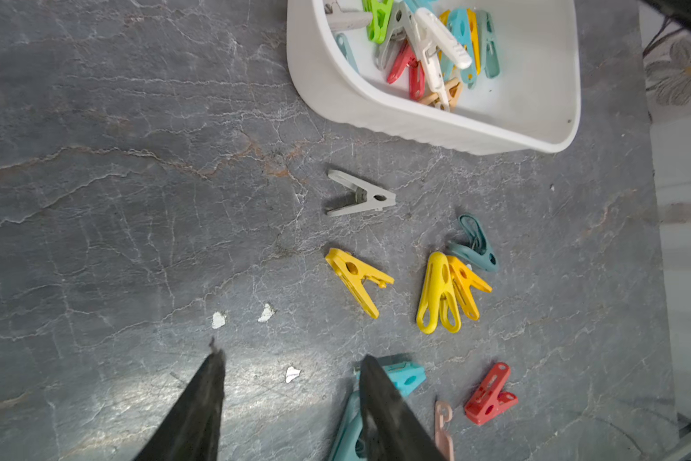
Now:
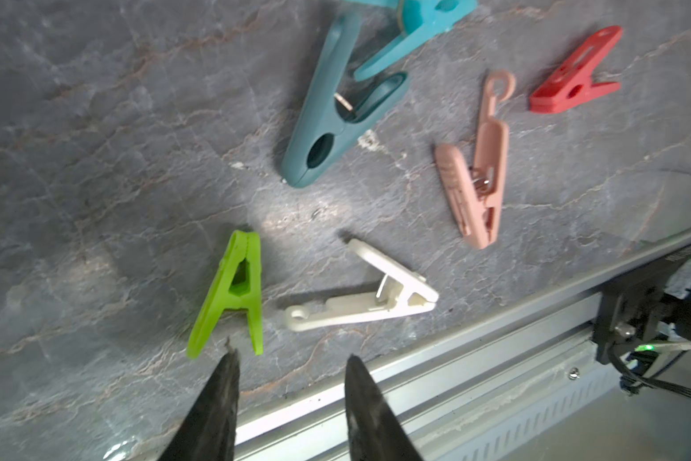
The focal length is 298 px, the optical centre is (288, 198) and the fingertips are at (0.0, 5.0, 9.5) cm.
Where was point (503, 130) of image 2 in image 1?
[448, 439]
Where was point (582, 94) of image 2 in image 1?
[494, 410]
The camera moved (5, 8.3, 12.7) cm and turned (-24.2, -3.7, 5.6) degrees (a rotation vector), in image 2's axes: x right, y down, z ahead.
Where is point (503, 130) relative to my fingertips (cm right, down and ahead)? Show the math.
Same point in image 1: (448, 439)
Lens distortion: small, but non-square pixels can throw off triangulation
Depth by eye ≈ 13.6 cm
Right of the camera ≈ 9.8 cm
Down from the camera ≈ -2.9 cm
From the fingertips = (right, down, depth) - fingertips = (9.8, -2.9, 13.6) - (0.0, 5.0, 9.5) = (9.8, -7.9, 4.1) cm
Is that point where the fingertips would close? no
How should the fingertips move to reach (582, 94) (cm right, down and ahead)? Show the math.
Same point in image 1: (494, 410)
Lens distortion: small, but non-square pixels can throw off triangulation
Depth by eye ≈ 14.9 cm
Right of the camera ≈ 14.8 cm
Down from the camera ≈ -4.9 cm
From the fingertips = (right, down, depth) - fingertips = (14.8, -4.9, 14.9) - (0.0, 5.0, 9.5) = (14.8, -9.9, 5.4) cm
Is that point where the fingertips would close? no
